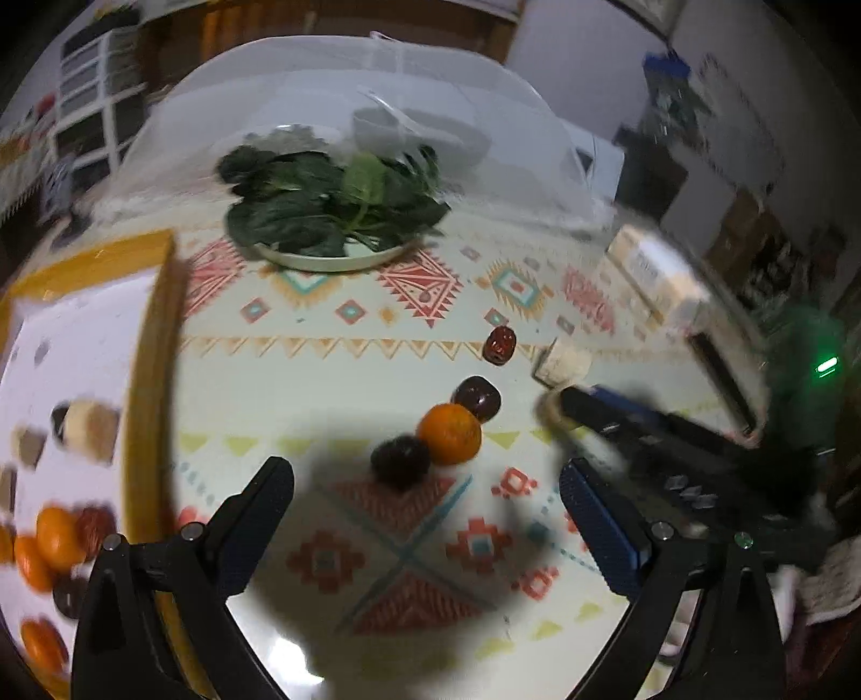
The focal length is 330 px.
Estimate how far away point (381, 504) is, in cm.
15.6
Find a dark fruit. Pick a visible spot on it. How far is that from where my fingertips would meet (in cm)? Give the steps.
Where the fingertips would meet: pixel (427, 451), depth ≈ 13.1 cm
Dark fruit: pixel (402, 460), depth ≈ 15.0 cm
Forward = object depth − fingertip depth = 15.0 − 13.1 = 1.9 cm
Right of the fingertips ≈ -1.2 cm
Down from the fingertips ≈ 1.0 cm
Total distance = √(forward² + right² + down²) = √(1.9² + (-1.2)² + 1.0²) = 2.5 cm
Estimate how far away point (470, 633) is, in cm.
12.3
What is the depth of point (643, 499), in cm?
18.8
